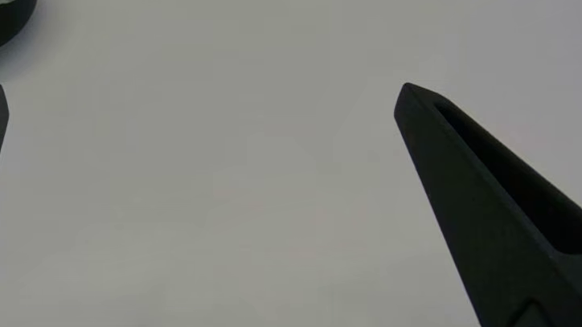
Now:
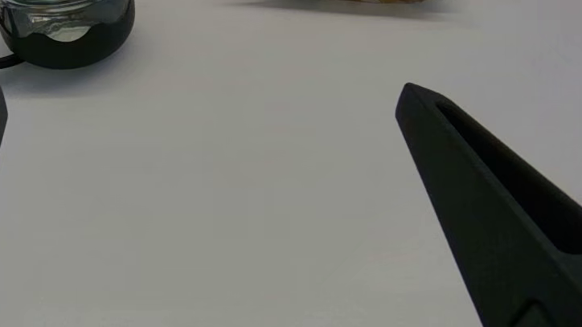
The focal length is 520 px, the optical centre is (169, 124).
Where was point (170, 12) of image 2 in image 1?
out of view
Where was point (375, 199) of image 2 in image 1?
[321, 144]
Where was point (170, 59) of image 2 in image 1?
[88, 18]
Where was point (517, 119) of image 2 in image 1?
[454, 20]
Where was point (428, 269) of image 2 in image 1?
[380, 210]
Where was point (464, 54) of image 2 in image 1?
out of view
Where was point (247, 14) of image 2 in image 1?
out of view
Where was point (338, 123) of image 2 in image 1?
[275, 62]
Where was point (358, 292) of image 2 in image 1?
[316, 249]
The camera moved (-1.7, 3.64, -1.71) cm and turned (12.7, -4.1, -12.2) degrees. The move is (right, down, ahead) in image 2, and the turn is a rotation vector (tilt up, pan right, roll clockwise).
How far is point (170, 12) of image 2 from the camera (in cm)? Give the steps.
Match in image 1: out of view, so can't triangulate
Depth ≈ 32.7 cm
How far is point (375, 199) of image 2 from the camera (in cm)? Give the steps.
Match in image 1: (321, 144)
Lens distortion: small
Without the rotation = (321, 144) rotated by (-12.7, 4.1, 12.2) degrees = (348, 302)
Shift in y = 302 − 199 = 103 px
Pixels from centre = 302 − 124 = 178 px
Depth = (focal length × move down − pixels from centre × move ahead) ÷ shift = (520 × 3.64 − 178 × (-1.71)) ÷ 103 = (1892.8 − (-304.38)) ÷ 103 = 2197.18 ÷ 103 = 21.3 cm
